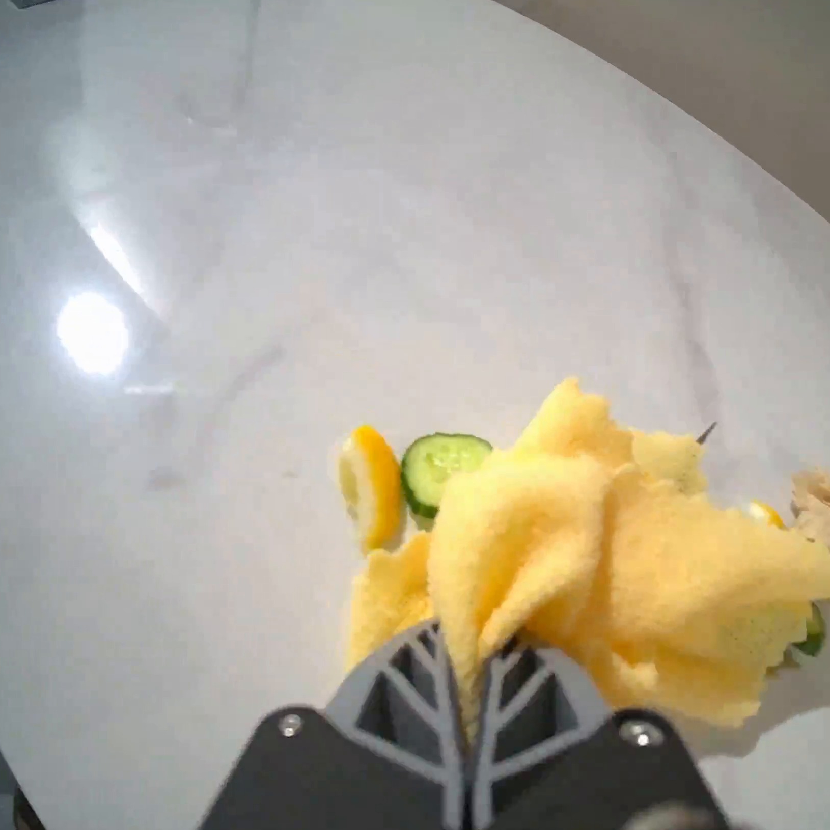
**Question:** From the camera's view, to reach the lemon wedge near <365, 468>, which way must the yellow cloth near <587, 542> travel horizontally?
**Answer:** Left

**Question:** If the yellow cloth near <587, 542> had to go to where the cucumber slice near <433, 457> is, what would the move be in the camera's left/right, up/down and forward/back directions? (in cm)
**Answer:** 3.4 cm left; 2.0 cm up; 3.9 cm forward

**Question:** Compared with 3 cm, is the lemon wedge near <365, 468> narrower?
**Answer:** Yes

